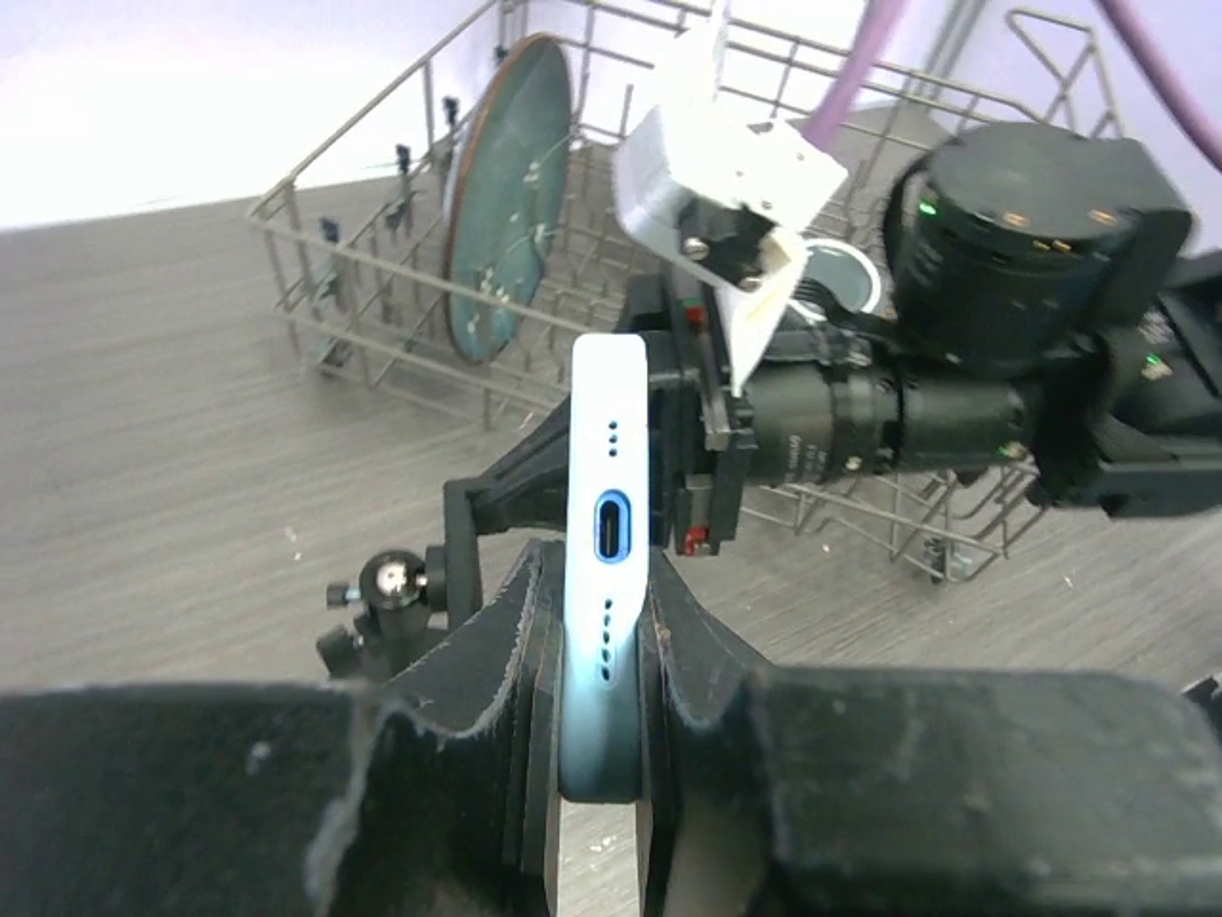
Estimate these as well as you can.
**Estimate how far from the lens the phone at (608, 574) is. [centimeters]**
10.7 cm

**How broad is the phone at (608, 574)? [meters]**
0.012 m

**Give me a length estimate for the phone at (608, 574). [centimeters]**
6.9 cm

